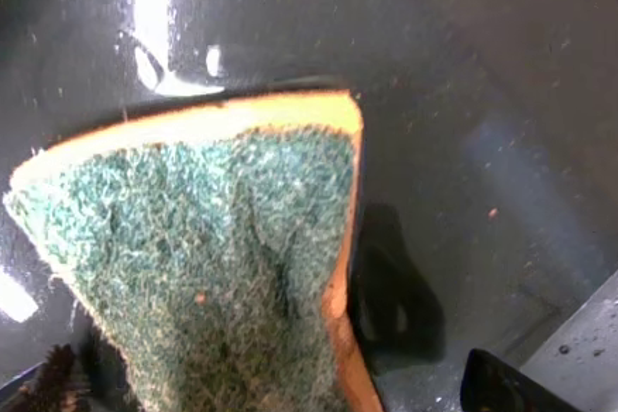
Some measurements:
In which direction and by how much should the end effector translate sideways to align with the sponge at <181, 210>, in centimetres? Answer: Probably 1.2 centimetres to the left.
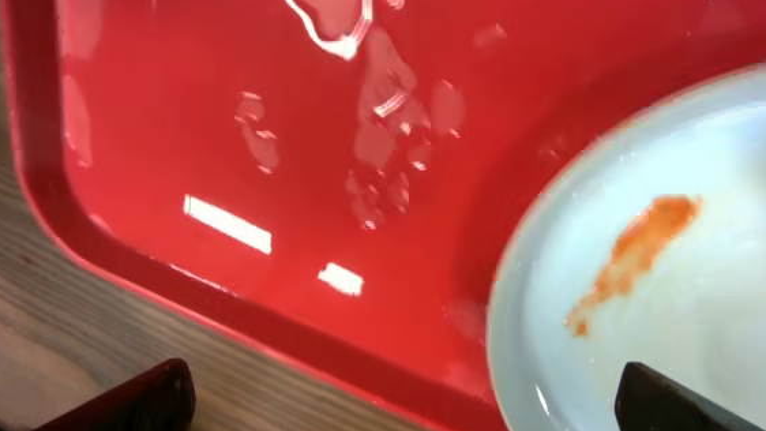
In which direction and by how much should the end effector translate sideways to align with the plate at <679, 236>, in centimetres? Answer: Probably 9.4 centimetres to the right.
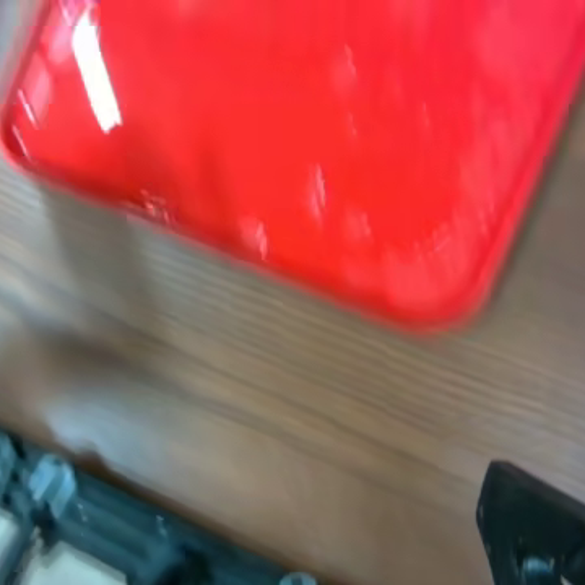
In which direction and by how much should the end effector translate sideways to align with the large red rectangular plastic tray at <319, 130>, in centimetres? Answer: Probably 6.8 centimetres to the right.
